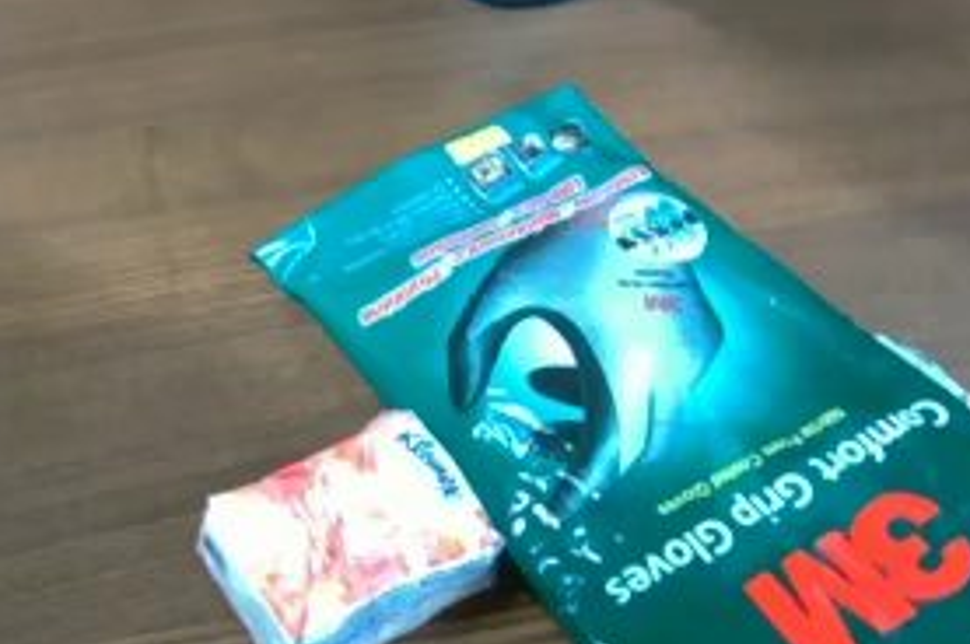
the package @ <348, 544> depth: 30.6 cm
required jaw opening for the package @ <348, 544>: 7.2 cm
